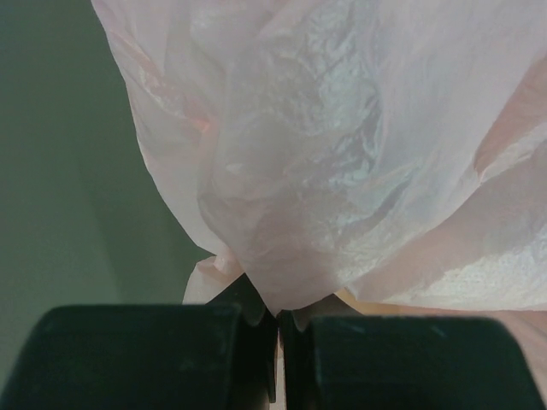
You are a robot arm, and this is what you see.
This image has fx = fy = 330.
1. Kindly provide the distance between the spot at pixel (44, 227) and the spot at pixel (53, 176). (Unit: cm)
3.4
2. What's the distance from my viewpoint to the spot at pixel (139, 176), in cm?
20.1
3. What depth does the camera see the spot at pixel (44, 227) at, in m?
0.200
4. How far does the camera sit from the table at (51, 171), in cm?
19.2
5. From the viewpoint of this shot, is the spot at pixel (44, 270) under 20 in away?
yep
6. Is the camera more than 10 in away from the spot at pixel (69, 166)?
nope
